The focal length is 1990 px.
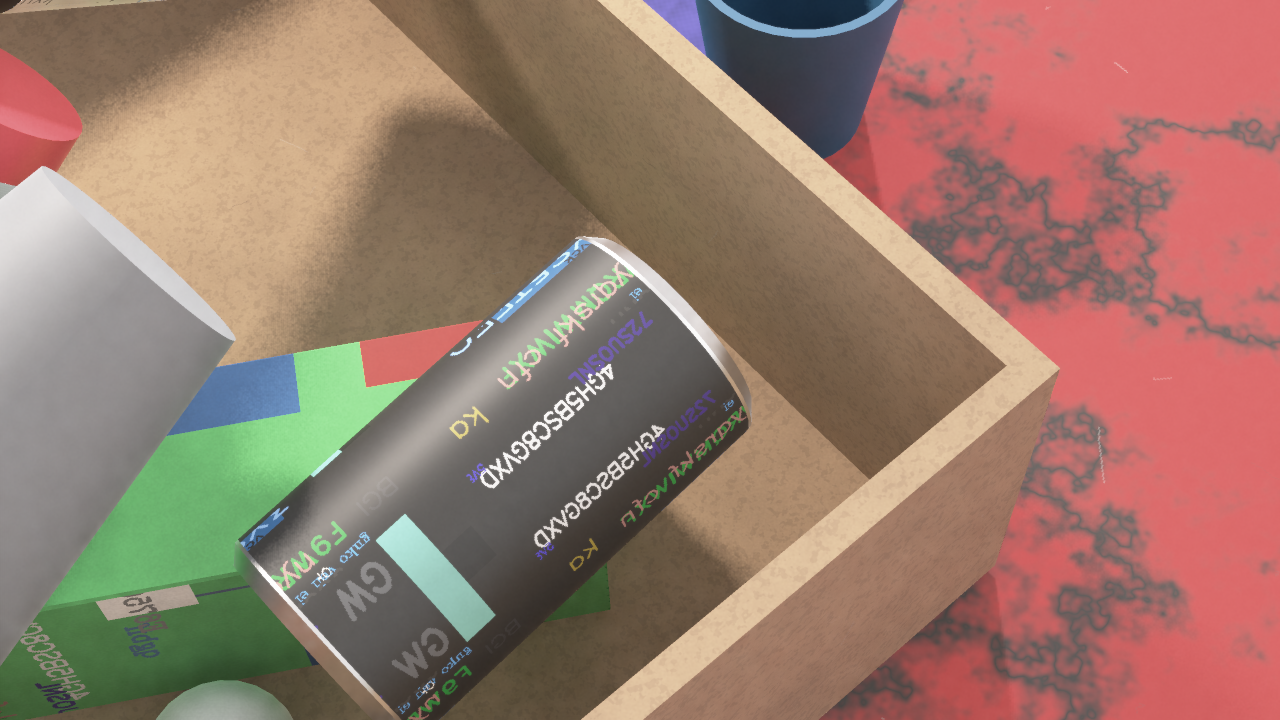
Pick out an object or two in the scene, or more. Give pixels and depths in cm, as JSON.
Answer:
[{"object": "can", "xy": [498, 482], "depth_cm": 46.7}]

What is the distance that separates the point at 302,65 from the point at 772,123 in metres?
0.225

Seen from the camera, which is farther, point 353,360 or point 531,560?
point 353,360

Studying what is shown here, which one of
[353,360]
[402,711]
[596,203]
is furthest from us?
[596,203]

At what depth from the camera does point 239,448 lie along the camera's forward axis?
0.538 m

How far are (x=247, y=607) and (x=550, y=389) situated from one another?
0.123m

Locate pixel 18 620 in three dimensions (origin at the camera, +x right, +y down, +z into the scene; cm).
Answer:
(-14.7, 6.2, 47.1)

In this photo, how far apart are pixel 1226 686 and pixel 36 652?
0.336m

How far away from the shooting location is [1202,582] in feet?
1.952

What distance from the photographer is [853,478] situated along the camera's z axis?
0.609 m

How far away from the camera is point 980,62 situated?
693 mm

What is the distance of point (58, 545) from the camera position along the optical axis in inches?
18.36

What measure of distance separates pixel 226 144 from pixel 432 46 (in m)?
0.078

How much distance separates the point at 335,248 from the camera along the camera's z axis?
2.146ft

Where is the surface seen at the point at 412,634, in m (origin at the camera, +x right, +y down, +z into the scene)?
(-0.053, 0.064, 0.462)

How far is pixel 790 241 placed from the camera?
54.9cm

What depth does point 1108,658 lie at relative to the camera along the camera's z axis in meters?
0.584

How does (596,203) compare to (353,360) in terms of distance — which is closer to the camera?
(353,360)
